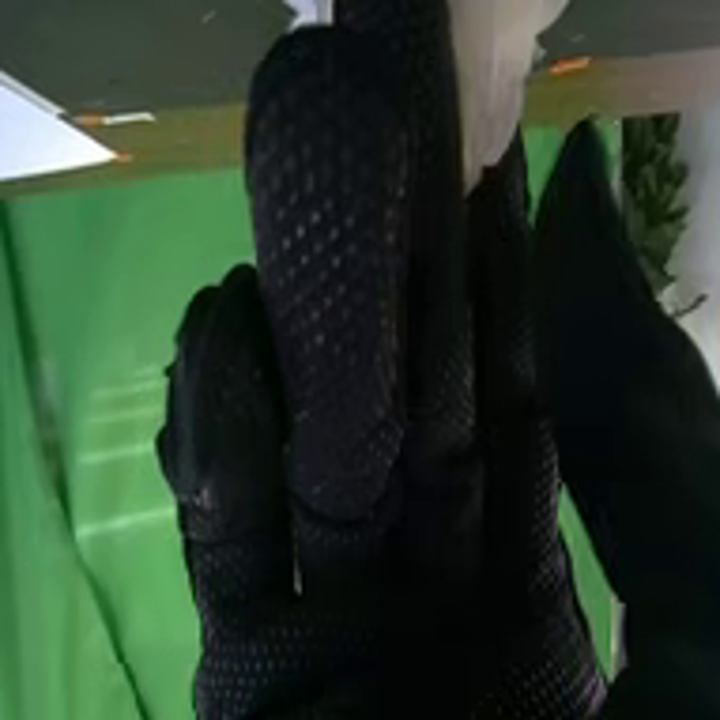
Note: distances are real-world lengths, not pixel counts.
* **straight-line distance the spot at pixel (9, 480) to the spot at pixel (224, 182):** 741 mm
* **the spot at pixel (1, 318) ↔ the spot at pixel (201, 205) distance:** 535 mm
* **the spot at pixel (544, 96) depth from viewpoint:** 295 mm
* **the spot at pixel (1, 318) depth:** 1144 mm
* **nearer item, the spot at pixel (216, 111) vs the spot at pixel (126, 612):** The spot at pixel (216, 111)
